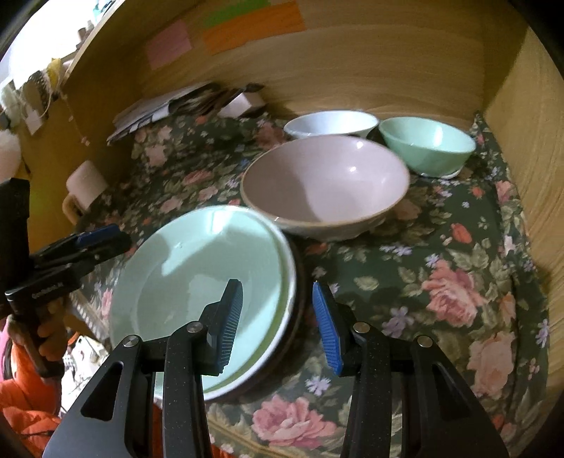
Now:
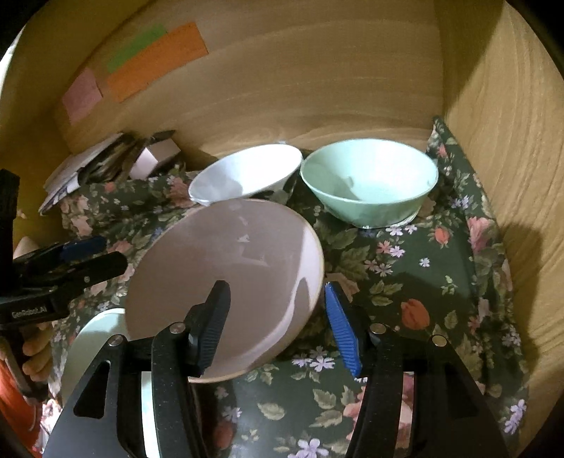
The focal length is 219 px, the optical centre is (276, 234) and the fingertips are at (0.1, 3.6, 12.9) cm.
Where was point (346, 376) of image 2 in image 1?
[420, 260]
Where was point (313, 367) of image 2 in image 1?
[395, 253]
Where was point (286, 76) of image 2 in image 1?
[368, 60]
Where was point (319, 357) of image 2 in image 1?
[399, 246]
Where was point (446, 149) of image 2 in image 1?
[483, 136]
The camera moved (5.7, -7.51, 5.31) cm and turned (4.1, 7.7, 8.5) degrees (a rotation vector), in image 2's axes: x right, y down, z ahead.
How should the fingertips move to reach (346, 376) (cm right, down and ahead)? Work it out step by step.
Match in image 1: (420, 260)
Lens distortion: too large to triangulate
Depth ≈ 11.5 cm
Right of the camera ≈ 4.6 cm
Down from the camera ≈ 9.2 cm
Offset = (right, down, depth) − fingertips = (4.6, 9.2, 11.5) − (0.1, 3.6, 12.9) = (4.5, 5.6, -1.4) cm
Between the fingers? no
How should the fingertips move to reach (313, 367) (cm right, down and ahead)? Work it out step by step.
Match in image 1: (395, 253)
Lens distortion: too large to triangulate
Depth ≈ 12.6 cm
Right of the camera ≈ 2.5 cm
Down from the camera ≈ 9.0 cm
Offset = (right, down, depth) − fingertips = (2.5, 9.0, 12.6) − (0.1, 3.6, 12.9) = (2.4, 5.4, -0.3) cm
Between the fingers? no
